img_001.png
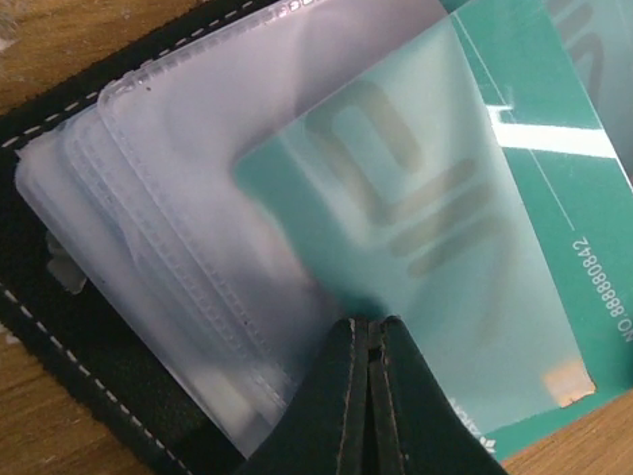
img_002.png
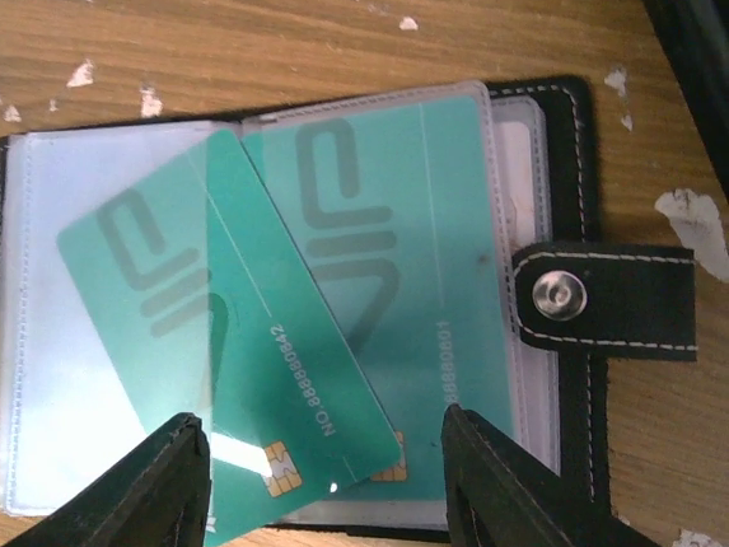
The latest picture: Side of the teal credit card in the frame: left.
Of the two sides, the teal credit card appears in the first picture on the right.
